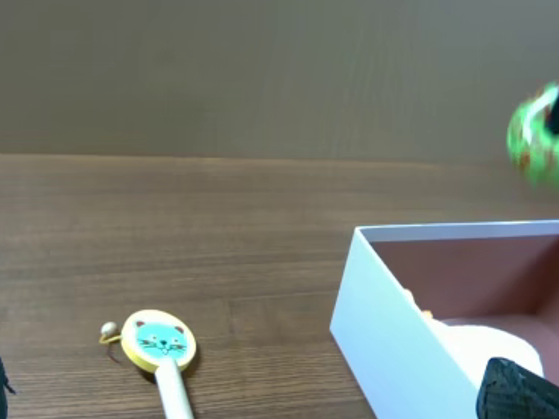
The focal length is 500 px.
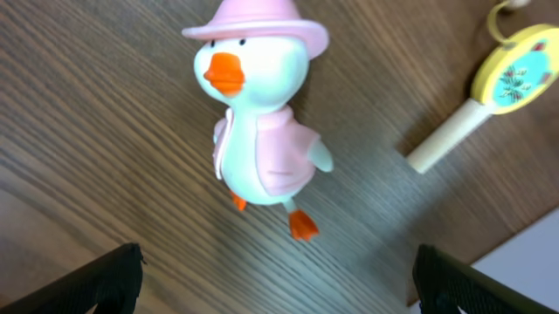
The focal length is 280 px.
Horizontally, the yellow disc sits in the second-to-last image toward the left.
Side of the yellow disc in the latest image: right.
